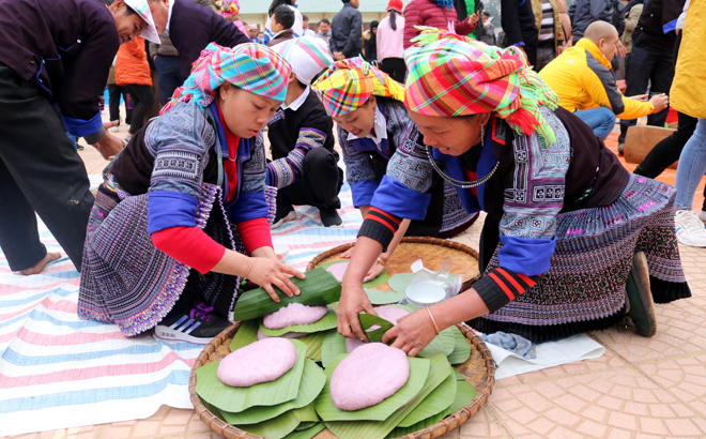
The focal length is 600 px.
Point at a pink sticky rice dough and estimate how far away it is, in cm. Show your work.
Pixel: (368, 376)
Opposite edges: (331, 397), (405, 354)
Span in the image = √((405 - 331)² + (397 - 354)²) = 86 px
True span ≈ 17.2 cm
Distance = focal length · true span / span in the image = 600 · 17.2 / 86 = 120.0 cm
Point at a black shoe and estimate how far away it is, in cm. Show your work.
Pixel: (641, 297)
Opposite edges: (635, 253), (645, 336)
Span in the image = √((645 - 635)² + (336 - 253)²) = 84 px
True span ≈ 21.0 cm
Distance = focal length · true span / span in the image = 600 · 21.0 / 84 = 150.0 cm
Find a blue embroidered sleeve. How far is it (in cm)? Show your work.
Pixel: (535, 199)
Opposite edges: (520, 272), (550, 111)
Span in the image = √((550 - 520)² + (272 - 111)²) = 164 px
True span ≈ 33.9 cm
Distance = focal length · true span / span in the image = 600 · 33.9 / 164 = 124.0 cm
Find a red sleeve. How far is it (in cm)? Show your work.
Pixel: (189, 246)
Opposite edges: (152, 233), (220, 258)
Span in the image = √((220 - 152)² + (258 - 233)²) = 72 px
True span ≈ 16.4 cm
Distance = focal length · true span / span in the image = 600 · 16.4 / 72 = 136.7 cm
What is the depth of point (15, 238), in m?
2.064
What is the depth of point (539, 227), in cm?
124.2
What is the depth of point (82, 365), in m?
1.532
